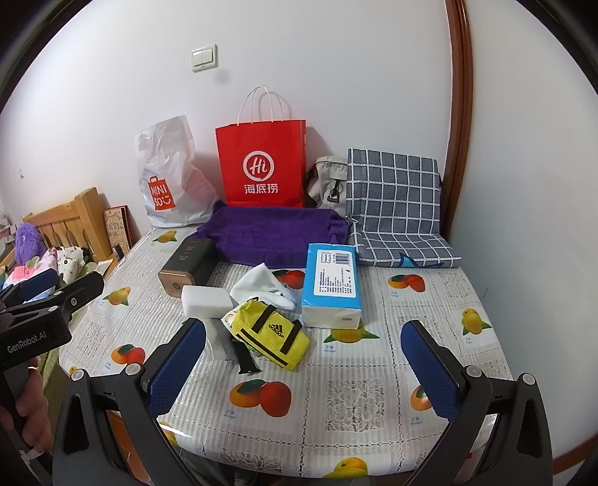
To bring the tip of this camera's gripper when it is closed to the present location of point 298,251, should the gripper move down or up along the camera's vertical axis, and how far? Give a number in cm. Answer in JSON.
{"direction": "up", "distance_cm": 4.2}

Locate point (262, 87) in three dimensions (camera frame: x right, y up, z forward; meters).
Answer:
(-0.122, 0.494, 0.545)

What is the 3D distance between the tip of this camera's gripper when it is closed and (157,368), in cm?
8.5

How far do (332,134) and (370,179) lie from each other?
22.0cm

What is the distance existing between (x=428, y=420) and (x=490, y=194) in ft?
1.908

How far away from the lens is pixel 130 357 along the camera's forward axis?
282 mm

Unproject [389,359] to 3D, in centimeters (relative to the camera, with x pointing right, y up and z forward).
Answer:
(12.8, -15.7, 30.3)

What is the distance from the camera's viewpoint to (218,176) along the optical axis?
71.4 cm

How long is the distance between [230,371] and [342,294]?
205mm

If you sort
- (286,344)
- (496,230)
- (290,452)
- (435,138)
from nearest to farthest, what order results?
(290,452) < (286,344) < (496,230) < (435,138)

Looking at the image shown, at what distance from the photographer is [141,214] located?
31.84 inches

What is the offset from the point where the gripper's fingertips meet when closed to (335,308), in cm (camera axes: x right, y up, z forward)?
(4.5, -4.2, 19.6)

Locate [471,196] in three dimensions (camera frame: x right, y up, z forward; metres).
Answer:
(0.522, 0.180, 0.564)

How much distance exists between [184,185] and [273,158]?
9.79 inches

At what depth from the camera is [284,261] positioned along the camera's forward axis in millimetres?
473

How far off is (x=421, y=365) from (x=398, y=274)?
409 mm

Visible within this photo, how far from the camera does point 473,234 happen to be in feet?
1.860

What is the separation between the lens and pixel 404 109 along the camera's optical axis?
1.821 feet

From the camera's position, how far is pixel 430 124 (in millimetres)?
569

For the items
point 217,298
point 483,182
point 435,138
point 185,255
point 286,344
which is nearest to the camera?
point 286,344

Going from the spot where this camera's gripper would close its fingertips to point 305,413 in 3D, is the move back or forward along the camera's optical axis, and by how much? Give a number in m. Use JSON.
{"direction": "forward", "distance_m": 0.114}

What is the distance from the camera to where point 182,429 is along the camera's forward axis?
0.206 m

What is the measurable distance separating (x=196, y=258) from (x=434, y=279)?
1.612 feet

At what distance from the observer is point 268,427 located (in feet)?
0.741

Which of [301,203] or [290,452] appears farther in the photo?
[301,203]

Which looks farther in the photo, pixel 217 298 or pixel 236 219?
pixel 236 219

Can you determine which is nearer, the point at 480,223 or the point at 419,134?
the point at 480,223
